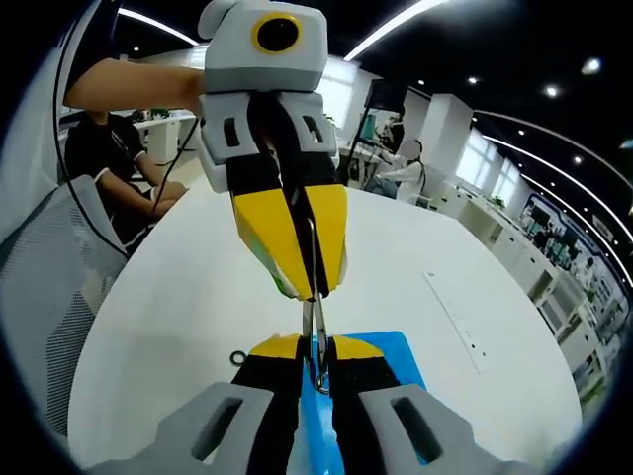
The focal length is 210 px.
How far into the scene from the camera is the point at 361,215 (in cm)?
59.8

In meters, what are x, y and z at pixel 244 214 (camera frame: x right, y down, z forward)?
(-0.029, -0.011, 0.077)

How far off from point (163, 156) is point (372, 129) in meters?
2.937

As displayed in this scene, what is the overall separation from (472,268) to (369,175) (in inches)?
74.27

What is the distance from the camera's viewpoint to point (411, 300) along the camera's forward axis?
342mm

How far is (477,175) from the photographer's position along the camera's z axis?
13.445 ft

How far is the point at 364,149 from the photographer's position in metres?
2.068

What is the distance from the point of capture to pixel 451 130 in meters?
3.066

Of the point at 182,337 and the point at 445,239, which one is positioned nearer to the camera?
the point at 182,337

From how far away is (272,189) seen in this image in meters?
0.084

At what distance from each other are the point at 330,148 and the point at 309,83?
55 millimetres

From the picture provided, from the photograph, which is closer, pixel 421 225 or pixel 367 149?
pixel 421 225

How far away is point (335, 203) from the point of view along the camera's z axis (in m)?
0.094

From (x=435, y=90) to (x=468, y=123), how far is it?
3.169 feet

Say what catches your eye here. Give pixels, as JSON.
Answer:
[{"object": "chair", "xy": [74, 242]}, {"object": "thin metal tweezers", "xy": [314, 315]}]

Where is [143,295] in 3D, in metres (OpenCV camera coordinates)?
(-0.233, 0.071, 0.200)

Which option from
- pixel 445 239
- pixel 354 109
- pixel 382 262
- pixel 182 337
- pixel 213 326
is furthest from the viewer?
pixel 354 109

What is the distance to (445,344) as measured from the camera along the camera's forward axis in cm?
26.6
